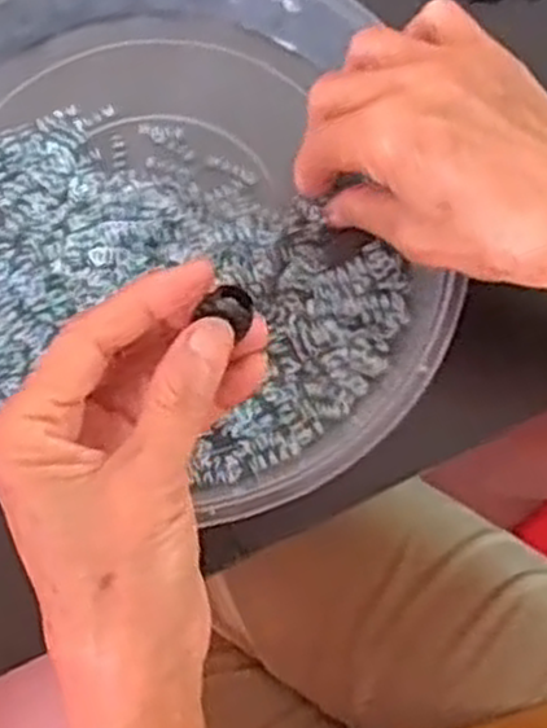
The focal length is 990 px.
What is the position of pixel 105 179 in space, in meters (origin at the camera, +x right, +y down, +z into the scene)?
(-0.069, -0.076, 0.397)

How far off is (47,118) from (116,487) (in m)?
0.194

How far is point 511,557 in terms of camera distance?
21.80 inches

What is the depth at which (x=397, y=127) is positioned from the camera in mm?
323

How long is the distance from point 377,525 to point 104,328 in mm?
286

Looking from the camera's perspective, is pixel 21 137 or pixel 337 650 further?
pixel 337 650

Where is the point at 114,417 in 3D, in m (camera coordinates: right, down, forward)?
(-0.051, 0.017, 0.319)

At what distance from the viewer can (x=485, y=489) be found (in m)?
1.115

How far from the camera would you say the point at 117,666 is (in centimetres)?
27.5

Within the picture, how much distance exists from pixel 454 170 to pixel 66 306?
0.513 ft

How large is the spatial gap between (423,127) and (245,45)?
5.55 inches

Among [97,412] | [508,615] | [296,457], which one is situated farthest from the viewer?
[508,615]

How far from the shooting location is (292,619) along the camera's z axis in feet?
1.771

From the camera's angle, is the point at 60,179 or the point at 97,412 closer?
the point at 97,412

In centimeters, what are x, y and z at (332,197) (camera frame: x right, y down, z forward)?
(2.3, -6.7, 39.8)

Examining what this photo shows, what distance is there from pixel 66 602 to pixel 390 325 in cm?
17.2

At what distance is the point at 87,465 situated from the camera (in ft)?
0.944

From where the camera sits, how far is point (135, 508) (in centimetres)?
27.9

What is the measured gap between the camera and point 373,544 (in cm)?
53.9

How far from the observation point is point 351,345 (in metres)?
0.390

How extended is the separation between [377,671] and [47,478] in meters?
0.300

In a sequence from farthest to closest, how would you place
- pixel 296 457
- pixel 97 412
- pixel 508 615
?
pixel 508 615, pixel 296 457, pixel 97 412
